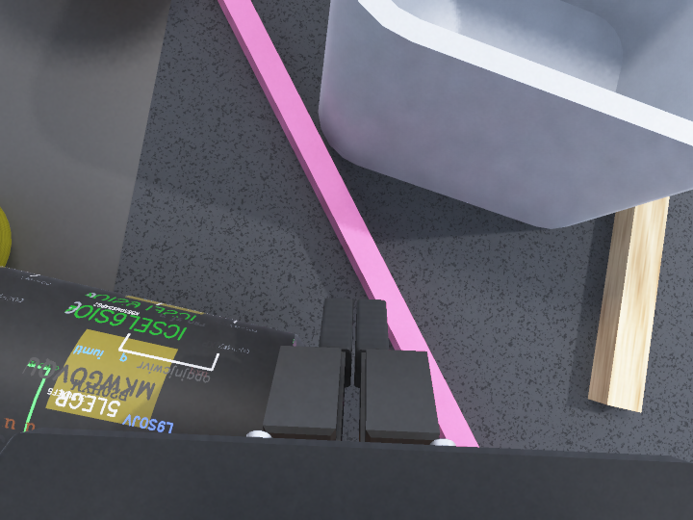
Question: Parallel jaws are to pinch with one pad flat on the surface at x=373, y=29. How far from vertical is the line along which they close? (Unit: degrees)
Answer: 90 deg

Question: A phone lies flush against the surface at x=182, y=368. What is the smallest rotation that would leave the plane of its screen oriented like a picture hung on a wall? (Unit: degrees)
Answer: 57 deg

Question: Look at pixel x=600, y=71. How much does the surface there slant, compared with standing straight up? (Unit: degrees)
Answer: 90 deg

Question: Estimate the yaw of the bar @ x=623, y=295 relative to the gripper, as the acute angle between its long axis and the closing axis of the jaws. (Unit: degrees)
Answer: 79 deg

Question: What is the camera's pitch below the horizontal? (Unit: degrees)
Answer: 81 deg

